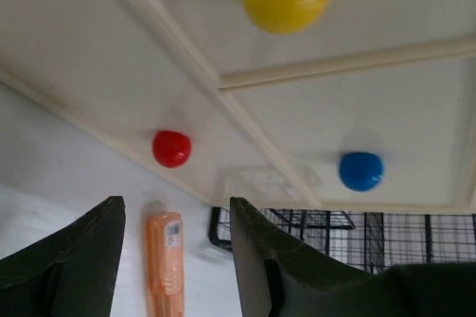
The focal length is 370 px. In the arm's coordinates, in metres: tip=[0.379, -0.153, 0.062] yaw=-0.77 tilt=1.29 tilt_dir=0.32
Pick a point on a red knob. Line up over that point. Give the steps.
Red knob: pixel (170, 144)
Spot straight below the gripper: (78, 205)
Gap right in the picture ≈ 0.015 m
Gap up in the picture ≈ 0.027 m
Picture right, in the arm's axes = (cos(yaw), sin(yaw)) = (cos(-0.77), sin(-0.77)) = (0.718, -0.696)
Picture up, in the arm's axes = (-sin(yaw), cos(yaw)) = (0.696, 0.718)
Move = gap right · picture right + gap up · picture up = 0.015 · (0.718, -0.696) + 0.027 · (0.696, 0.718) = (0.030, 0.009) m
Goal = tip + move = (0.379, -0.153) + (0.030, 0.009) = (0.409, -0.144) m
Length of the move = √(0.030² + 0.009²) = 0.031 m
Lined up to begin with (within 0.02 m)? 0.031 ≥ 0.02, so no
